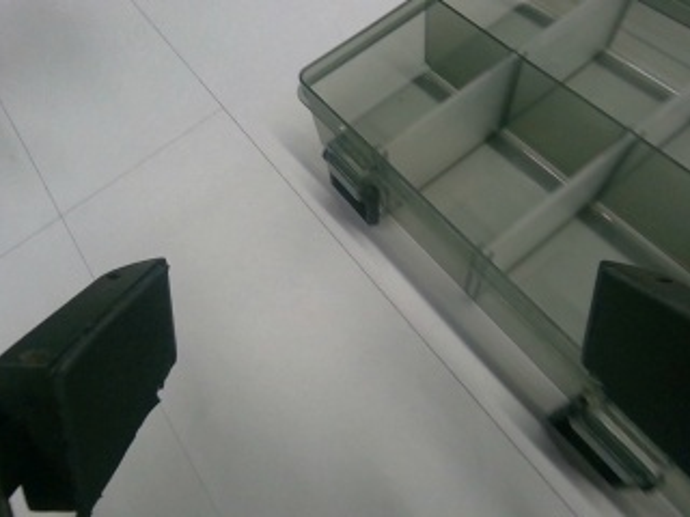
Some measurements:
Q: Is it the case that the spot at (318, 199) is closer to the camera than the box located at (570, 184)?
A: no
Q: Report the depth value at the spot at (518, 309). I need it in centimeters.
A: about 13.4 centimeters
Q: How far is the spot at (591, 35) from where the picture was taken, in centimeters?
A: about 19.1 centimeters
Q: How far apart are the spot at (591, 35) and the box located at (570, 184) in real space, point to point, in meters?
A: about 0.089 meters
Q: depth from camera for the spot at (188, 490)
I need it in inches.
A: about 6.3 inches
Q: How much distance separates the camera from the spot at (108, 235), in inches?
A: about 8.2 inches
